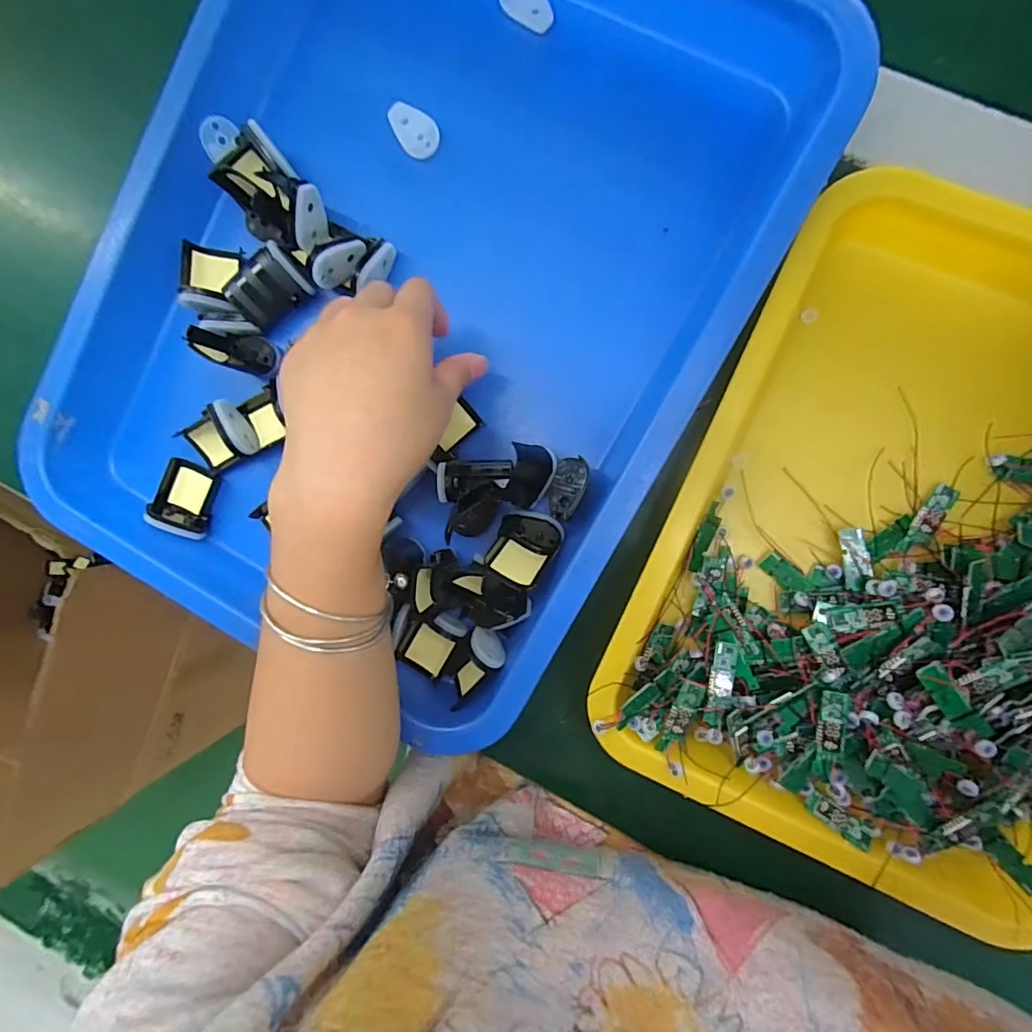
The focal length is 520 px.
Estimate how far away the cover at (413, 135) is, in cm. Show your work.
Edge pixels: (390, 106), (436, 152)
Physical span ≈ 3.8 cm
Span in the image = sqrt((436 - 390)^2 + (152 - 106)^2) = 65 px
Depth = focal length * physical span / span in the image = 520 * 3.8 / 65 = 30.4 cm
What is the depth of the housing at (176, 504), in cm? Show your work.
Edge pixels: (198, 464), (171, 534)
Physical span ≈ 4.7 cm
Span in the image = sqrt((198 - 171)^2 + (534 - 464)^2) = 75 px
Depth = focal length * physical span / span in the image = 520 * 4.7 / 75 = 32.6 cm
